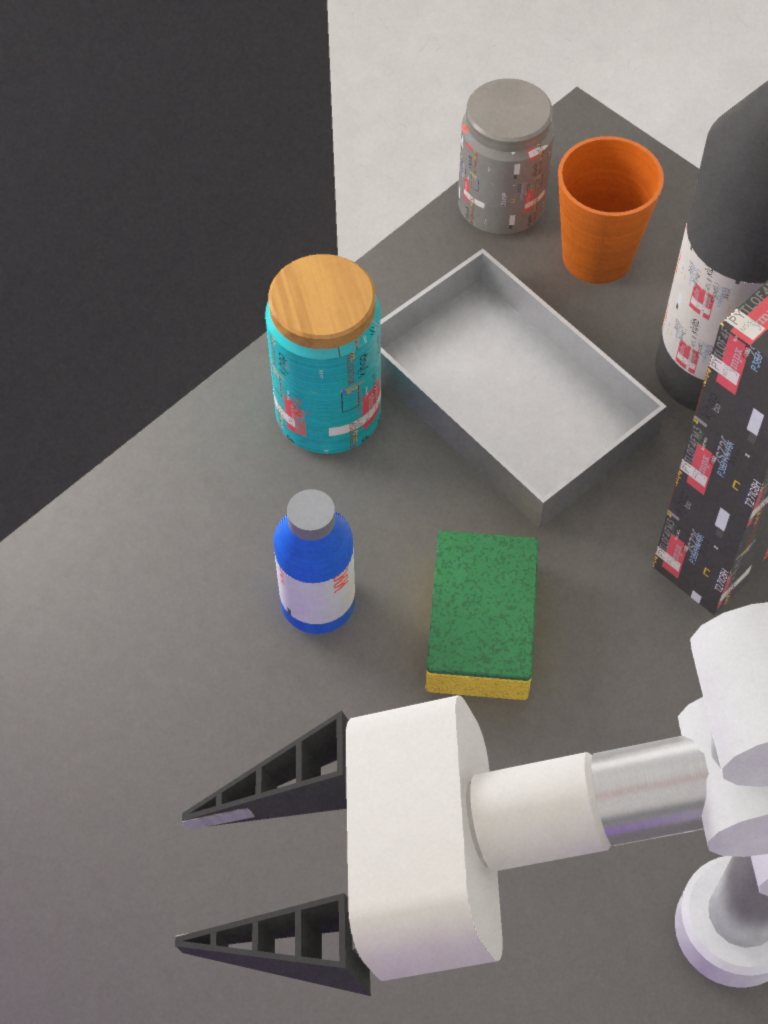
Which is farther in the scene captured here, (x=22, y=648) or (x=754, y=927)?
(x=22, y=648)

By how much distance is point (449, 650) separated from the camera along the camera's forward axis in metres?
1.085

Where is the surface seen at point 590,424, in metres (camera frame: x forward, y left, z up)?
(1.217, -0.152, 0.064)

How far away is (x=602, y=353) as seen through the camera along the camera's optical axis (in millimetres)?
1210

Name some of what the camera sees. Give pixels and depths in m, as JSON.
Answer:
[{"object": "bottle", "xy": [315, 564], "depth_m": 1.056}, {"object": "cup", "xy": [610, 189], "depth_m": 1.277}]

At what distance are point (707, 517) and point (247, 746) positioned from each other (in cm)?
33.5

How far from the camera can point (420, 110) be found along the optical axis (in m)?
2.338

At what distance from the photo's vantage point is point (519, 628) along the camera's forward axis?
109.3 centimetres

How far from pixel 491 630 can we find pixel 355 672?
0.323ft

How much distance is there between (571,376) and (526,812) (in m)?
0.543

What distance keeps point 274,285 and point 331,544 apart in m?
0.185

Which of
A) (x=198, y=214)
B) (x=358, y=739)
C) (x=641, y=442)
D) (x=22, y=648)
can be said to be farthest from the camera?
(x=198, y=214)

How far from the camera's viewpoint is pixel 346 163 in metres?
2.288

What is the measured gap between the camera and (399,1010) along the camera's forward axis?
1.003m

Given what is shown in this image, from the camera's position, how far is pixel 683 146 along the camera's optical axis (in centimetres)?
230.2

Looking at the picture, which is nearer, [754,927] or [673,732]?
[754,927]

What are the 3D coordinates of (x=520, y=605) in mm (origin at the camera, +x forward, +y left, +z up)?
(1102, -91, -62)

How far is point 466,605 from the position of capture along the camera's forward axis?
1.102 m
